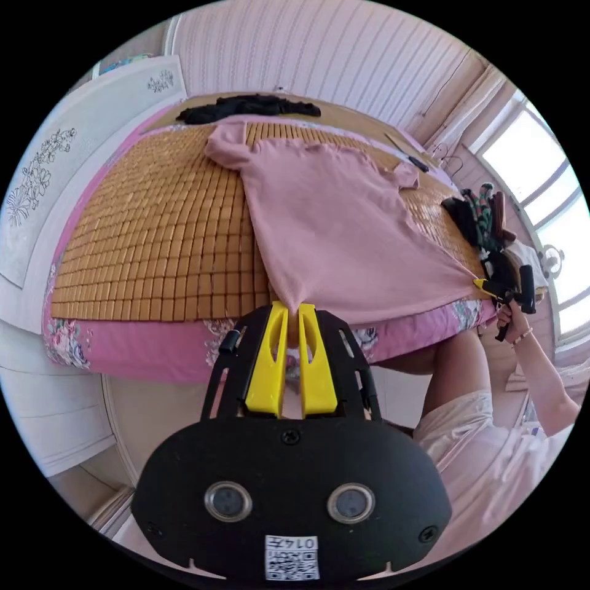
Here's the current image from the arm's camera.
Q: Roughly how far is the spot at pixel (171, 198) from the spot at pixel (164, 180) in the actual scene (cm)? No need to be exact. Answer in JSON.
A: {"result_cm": 10}
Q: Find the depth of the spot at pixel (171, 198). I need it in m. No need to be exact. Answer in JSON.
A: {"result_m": 0.28}
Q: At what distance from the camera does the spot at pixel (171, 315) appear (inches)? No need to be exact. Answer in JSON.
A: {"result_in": 9}
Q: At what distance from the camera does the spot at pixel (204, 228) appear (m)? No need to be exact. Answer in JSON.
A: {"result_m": 0.27}
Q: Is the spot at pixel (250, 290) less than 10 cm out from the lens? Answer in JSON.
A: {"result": false}
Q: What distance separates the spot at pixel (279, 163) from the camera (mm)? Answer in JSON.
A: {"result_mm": 357}
